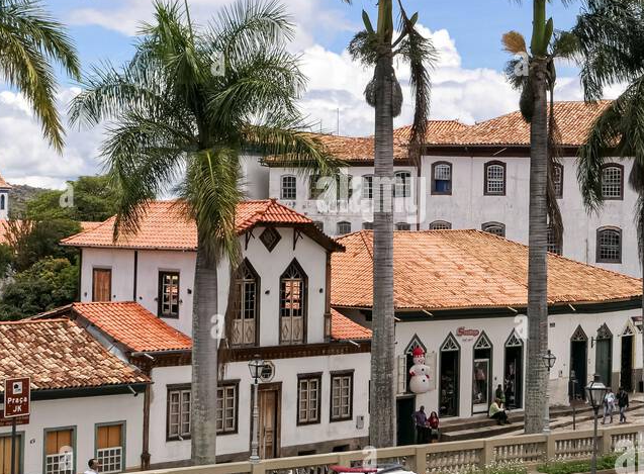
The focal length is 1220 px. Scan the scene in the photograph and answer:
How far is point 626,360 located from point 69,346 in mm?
24513

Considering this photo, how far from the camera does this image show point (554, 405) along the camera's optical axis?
4301 centimetres

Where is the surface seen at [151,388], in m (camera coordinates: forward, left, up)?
(31.70, 4.41, -3.92)

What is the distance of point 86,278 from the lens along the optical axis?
37.6m

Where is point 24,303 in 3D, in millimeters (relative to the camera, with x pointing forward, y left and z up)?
(53739, 12957, -2915)

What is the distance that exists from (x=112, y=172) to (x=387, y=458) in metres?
8.57

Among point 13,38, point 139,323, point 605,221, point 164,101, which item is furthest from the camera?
point 605,221

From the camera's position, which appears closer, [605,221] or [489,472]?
[489,472]

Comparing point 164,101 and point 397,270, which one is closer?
point 164,101

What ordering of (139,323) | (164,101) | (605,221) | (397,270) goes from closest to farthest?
(164,101) → (139,323) → (397,270) → (605,221)

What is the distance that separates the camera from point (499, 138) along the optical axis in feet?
212

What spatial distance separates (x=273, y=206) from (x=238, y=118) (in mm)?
8706

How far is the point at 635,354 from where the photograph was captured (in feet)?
157

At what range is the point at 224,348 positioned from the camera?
30.9m

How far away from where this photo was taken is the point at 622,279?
4991 centimetres

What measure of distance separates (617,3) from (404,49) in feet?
24.4

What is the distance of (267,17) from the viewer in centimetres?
2732

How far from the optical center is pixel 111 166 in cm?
2662

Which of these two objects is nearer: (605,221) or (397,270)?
(397,270)

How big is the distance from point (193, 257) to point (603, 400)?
1559cm

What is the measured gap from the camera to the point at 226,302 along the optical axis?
3303 centimetres

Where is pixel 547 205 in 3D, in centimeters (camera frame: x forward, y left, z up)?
(3067, -571, 79)

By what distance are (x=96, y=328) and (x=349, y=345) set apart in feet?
27.4
